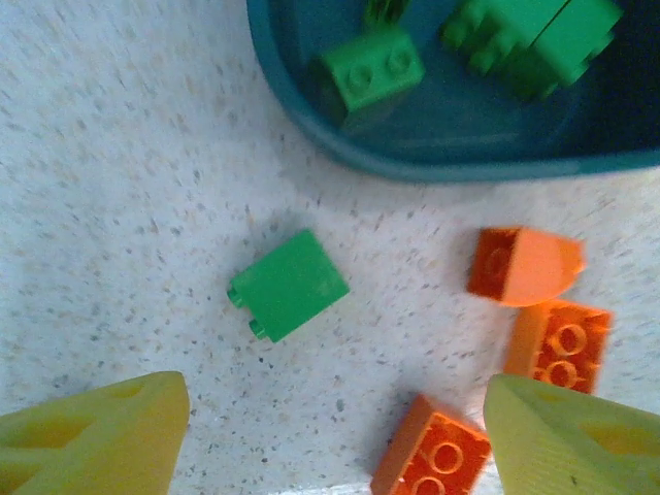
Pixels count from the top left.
Input: If you swept your gaze across the photo from one side edge to the other, which edge, left or right, should you start from to reach the red-orange lego located at column 523, row 267 as early as possible? Answer in JSON.
Output: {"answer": "right"}
Input: If the arm adds an item to the left end of the row formed by the green lego located at column 294, row 283 and the red-orange lego located at column 523, row 267, which one does it go next to, the red-orange lego located at column 523, row 267 or the green lego located at column 294, row 283? Answer in JSON.
Output: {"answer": "the green lego"}
